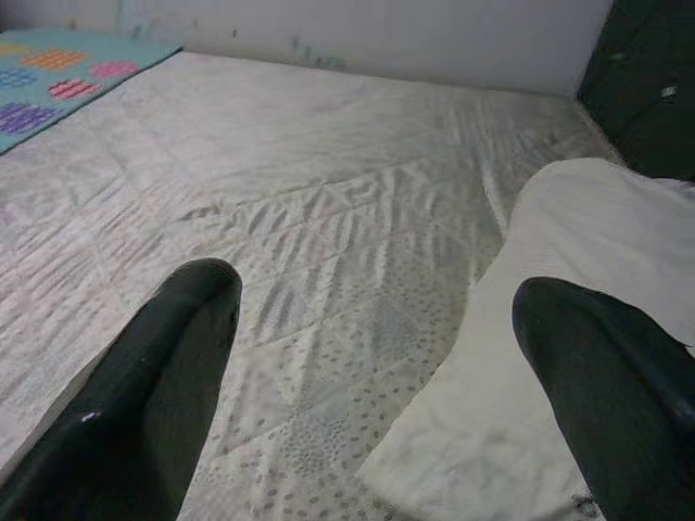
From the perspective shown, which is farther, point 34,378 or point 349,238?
point 349,238

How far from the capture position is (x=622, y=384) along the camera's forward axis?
6.6 cm

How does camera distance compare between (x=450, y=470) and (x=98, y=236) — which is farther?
(x=98, y=236)

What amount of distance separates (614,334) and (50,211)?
0.820 m

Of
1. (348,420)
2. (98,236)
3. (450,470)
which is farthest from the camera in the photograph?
(98,236)

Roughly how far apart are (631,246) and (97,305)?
62.3cm

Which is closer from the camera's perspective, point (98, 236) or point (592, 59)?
point (98, 236)

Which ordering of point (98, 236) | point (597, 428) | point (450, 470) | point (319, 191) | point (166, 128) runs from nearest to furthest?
point (597, 428) < point (450, 470) < point (98, 236) < point (319, 191) < point (166, 128)

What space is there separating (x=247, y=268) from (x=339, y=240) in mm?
151

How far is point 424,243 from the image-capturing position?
0.705 metres

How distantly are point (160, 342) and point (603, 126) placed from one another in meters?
1.257

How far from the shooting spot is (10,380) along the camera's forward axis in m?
0.463

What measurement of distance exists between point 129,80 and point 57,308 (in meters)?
0.826

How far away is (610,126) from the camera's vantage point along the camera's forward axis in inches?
41.46

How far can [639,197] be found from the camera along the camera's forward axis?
56.5 cm

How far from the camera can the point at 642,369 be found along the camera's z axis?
0.064m

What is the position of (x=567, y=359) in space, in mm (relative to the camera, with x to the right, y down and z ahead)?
(39, 18, 81)

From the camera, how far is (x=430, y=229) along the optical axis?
2.421ft

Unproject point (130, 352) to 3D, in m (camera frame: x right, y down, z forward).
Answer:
(-0.033, 0.013, 0.065)

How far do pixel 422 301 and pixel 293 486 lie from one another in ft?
0.964

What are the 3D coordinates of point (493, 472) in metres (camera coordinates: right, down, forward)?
(0.108, 0.162, 0.342)

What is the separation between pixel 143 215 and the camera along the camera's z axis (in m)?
0.701

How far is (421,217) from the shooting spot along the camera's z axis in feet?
2.500
